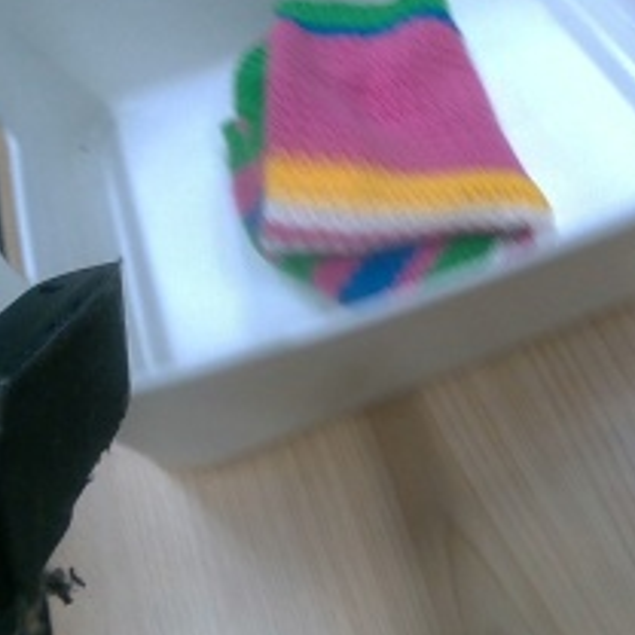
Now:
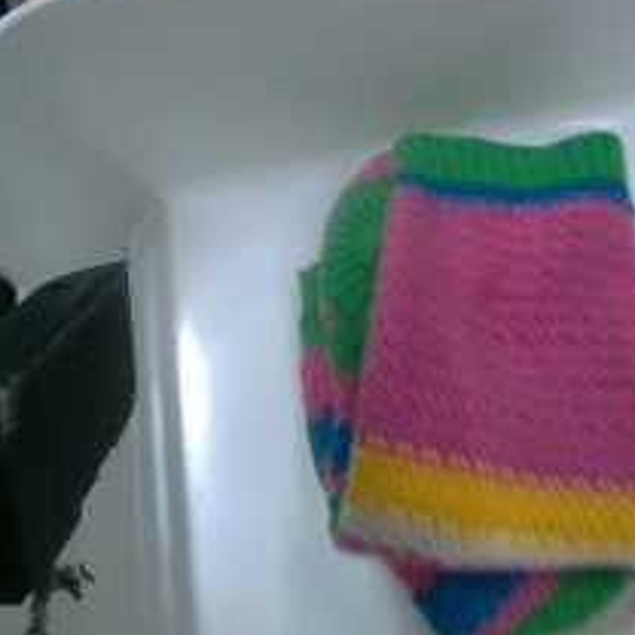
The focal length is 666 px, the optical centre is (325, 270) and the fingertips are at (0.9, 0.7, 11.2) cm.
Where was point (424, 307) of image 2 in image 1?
[307, 83]
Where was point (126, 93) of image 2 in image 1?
[71, 3]
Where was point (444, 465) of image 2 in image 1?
[332, 163]
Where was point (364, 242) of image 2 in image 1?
[258, 69]
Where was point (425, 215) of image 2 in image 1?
[300, 40]
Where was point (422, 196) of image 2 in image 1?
[297, 30]
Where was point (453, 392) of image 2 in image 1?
[334, 125]
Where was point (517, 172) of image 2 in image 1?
[368, 15]
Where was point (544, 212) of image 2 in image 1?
[392, 36]
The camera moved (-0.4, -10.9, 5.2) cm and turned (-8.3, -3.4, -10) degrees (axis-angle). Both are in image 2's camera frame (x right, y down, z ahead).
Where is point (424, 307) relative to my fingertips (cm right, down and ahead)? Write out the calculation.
Same point in image 1: (307, 83)
Lens distortion: small
Without the rotation = (307, 83) rotated by (8.3, 3.4, 10) degrees = (390, -23)
Parallax in y = -23 − 307 = -330 px
Pixels from centre = -23 − 270 = -293 px
Depth = (focal length × move down − pixels from centre × move ahead) / parallax = (666 × (-10.9) − (-293) × 5.2) / (-330) = (-7259.4 − (-1523.6)) / (-330) = -5735.8 / (-330) = 17.4 cm
Right of the camera = (x − centre x) × depth / focal length = (424 − 325) × 17.4 / 666 = 2.6 cm
Down from the camera = (y − centre y) × depth / focal length = (307 − 270) × 17.4 / 666 = 1.0 cm
From the fingertips = (right, down, depth) − fingertips = (2.6, 1.0, 17.4) − (0.9, 0.7, 11.2) = (1.7, 0.3, 6.2) cm
If I closed now, would that point be between the fingertips? no
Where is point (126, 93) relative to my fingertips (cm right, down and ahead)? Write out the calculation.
Same point in image 1: (71, 3)
Lens distortion: small
Without the rotation = (71, 3) rotated by (8.3, 3.4, 10) degrees = (159, -150)
Parallax in y = -150 − 93 = -243 px
Pixels from centre = -150 − 270 = -420 px
Depth = (focal length × move down − pixels from centre × move ahead) / parallax = (666 × (-10.9) − (-420) × 5.2) / (-243) = (-7259.4 − (-2184)) / (-243) = -5075.4 / (-243) = 20.9 cm
Right of the camera = (x − centre x) × depth / focal length = (126 − 325) × 20.9 / 666 = -6.2 cm
Down from the camera = (y − centre y) × depth / focal length = (93 − 270) × 20.9 / 666 = -5.6 cm
From the fingertips = (right, down, depth) − fingertips = (-6.2, -5.6, 20.9) − (0.9, 0.7, 11.2) = (-7.1, -6.3, 9.7) cm
If I closed now, would that point be between the fingertips? no
